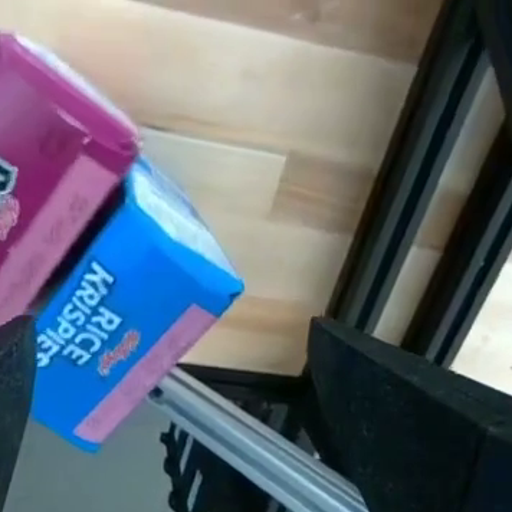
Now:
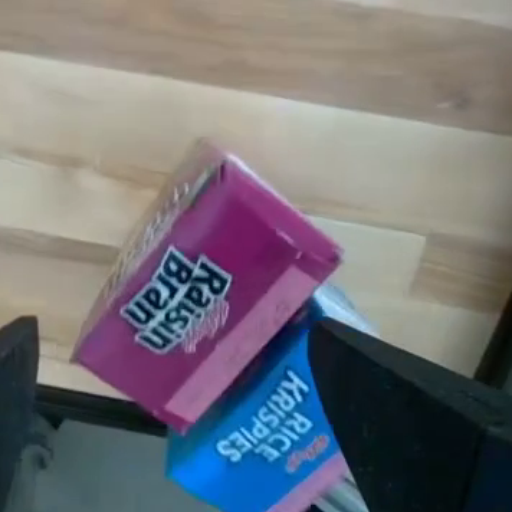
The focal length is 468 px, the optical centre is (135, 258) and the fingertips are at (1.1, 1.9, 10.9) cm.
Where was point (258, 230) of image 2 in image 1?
[37, 112]
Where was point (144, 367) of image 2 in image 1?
out of view
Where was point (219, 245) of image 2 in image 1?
out of view
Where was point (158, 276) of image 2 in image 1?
out of view
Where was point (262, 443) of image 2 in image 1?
[69, 344]
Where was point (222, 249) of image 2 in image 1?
[1, 136]
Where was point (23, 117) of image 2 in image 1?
out of view
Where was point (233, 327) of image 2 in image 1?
[26, 228]
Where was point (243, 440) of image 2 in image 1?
[50, 343]
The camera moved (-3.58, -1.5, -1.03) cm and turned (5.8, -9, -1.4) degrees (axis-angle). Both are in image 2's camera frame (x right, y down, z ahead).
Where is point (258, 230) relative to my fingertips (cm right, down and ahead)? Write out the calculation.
In image 1: (37, 112)
Lens distortion: small
Corrected for the turn = (37, 112) rotated by (-5.8, 9, 1.4) degrees = (116, 164)
Parallax in x = 116 - 258 = -142 px
Pixels from centre = 116 - 135 = -19 px
Depth = (focal length * move right - pixels from centre * move ahead) / parallax = (468 * (-3.58) - (-19) * (-1.03)) / (-142) = (-1675.44 - 19.57) / (-142) = -1695.01 / (-142) = 11.9 cm
Right of the camera = (x - centre x) * depth / focal length = (258 - 135) * 11.9 / 468 = 3.1 cm
Down from the camera = (y - centre y) * depth / focal length = (230 - 258) * 11.9 / 468 = -0.7 cm
From the fingertips = (right, down, depth) - fingertips = (3.1, -0.7, 11.9) - (1.1, 1.9, 10.9) = (2.0, -2.6, 1.0) cm
Would closing now pinch that exact spot? no
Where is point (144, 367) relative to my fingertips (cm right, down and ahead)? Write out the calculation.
In image 1: out of view, so can't triangulate
Depth: about 13.5 cm
Right of the camera = (x - centre x) * depth / focal length = (144 - 135) * 13.5 / 468 = 0.3 cm
Down from the camera = (y - centre y) * depth / focal length = (367 - 258) * 13.5 / 468 = 3.1 cm
From the fingertips = (right, down, depth) - fingertips = (0.3, 3.1, 13.5) - (1.1, 1.9, 10.9) = (-0.8, 1.2, 2.6) cm
Would closing now pinch that exact spot? no
